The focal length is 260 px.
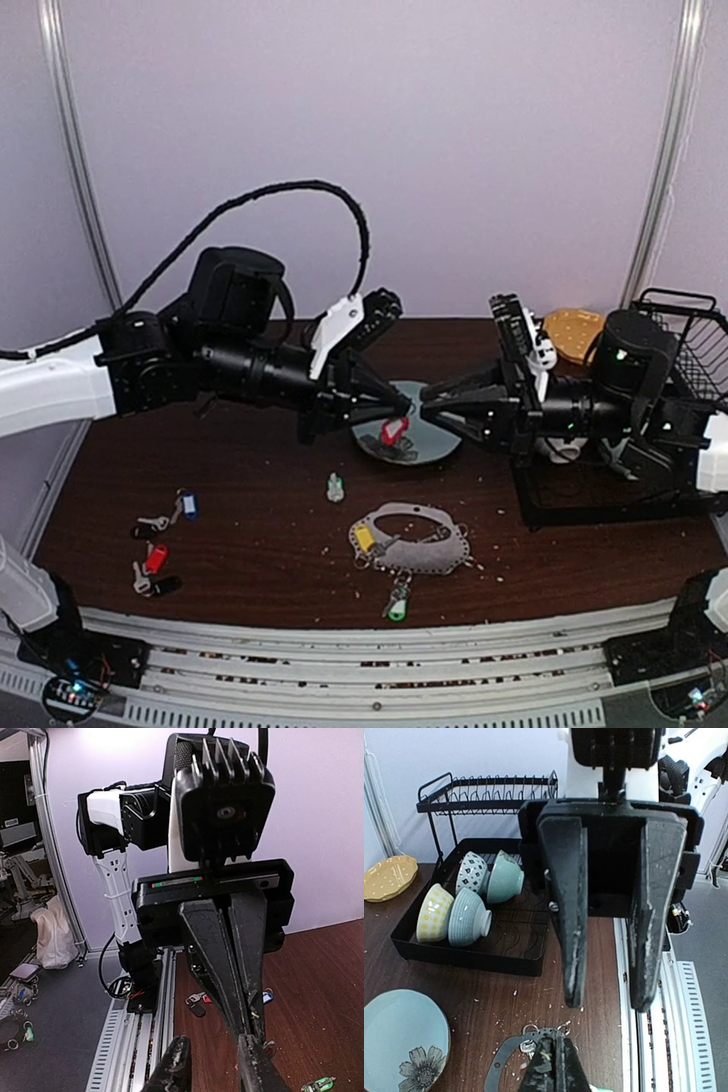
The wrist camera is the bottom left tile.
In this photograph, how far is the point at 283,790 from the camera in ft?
2.070

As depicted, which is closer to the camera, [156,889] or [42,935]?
[156,889]

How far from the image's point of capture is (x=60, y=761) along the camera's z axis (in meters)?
0.600

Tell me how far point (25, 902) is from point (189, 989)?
108.4 cm

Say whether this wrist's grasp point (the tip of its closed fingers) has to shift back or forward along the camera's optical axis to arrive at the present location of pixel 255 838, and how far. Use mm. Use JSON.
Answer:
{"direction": "forward", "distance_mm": 17}

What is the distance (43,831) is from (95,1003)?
0.509 meters

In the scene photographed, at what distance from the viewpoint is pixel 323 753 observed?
0.575m

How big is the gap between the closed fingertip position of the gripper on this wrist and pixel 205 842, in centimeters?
8.5

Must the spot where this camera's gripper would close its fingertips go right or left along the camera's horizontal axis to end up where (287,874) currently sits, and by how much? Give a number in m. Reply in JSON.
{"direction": "right", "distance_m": 0.056}

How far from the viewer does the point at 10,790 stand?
2.134ft

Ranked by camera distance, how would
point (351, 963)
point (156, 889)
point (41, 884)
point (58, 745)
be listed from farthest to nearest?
1. point (41, 884)
2. point (58, 745)
3. point (351, 963)
4. point (156, 889)

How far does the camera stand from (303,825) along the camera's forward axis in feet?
2.192

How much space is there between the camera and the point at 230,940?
0.134 metres

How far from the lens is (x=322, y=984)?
501 mm

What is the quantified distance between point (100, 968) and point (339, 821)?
2.782 feet

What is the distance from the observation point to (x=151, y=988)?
23.81 inches

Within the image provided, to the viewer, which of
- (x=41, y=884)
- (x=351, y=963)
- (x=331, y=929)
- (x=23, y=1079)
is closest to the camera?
(x=23, y=1079)

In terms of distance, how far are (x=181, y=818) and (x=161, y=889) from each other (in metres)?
0.059

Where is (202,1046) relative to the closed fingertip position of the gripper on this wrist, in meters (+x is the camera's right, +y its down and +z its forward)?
(0.021, 0.199, 0.342)

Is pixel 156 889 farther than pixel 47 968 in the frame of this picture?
No

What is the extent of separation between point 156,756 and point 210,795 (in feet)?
2.091

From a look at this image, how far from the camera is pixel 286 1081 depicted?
32.2 cm

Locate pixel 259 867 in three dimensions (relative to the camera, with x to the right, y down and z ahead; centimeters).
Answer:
(4.8, -2.7, 15.5)

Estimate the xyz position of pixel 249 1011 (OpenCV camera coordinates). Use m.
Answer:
(0.030, 0.048, 0.111)

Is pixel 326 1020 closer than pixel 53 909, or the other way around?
pixel 326 1020

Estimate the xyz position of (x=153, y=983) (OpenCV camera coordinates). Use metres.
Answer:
(-0.073, 0.178, 0.613)

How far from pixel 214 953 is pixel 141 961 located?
0.460 meters
